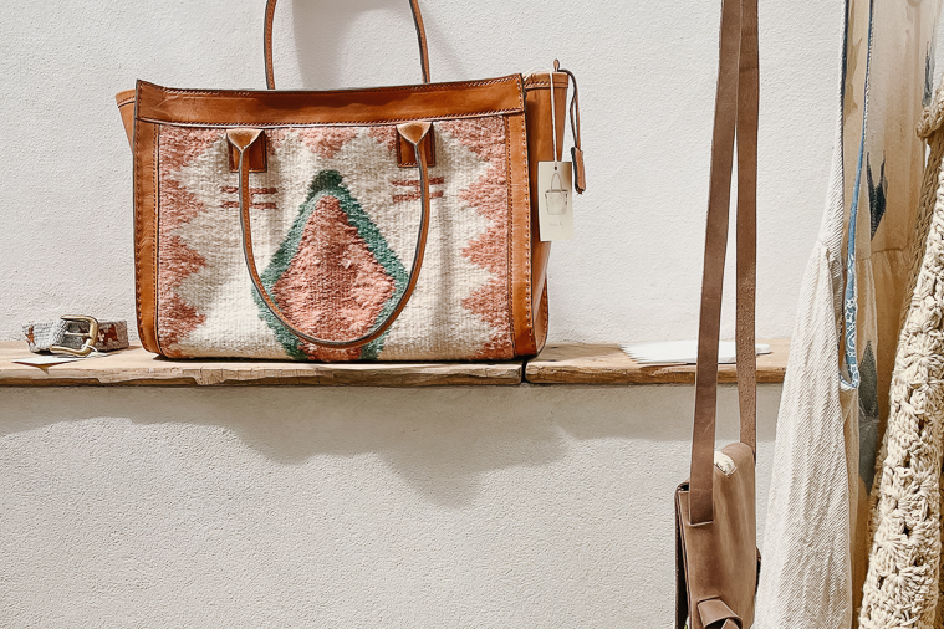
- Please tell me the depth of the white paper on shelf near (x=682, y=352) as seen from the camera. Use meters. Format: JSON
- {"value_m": 1.158}
